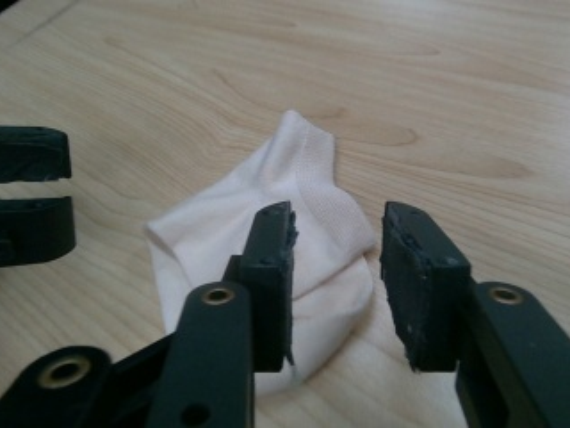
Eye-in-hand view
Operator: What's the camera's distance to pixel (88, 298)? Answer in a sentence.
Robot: It's roughly 17.7cm from the lens.
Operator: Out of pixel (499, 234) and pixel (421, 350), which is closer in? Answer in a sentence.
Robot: It's pixel (421, 350).
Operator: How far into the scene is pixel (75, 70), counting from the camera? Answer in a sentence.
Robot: The camera is 29.2cm from pixel (75, 70).
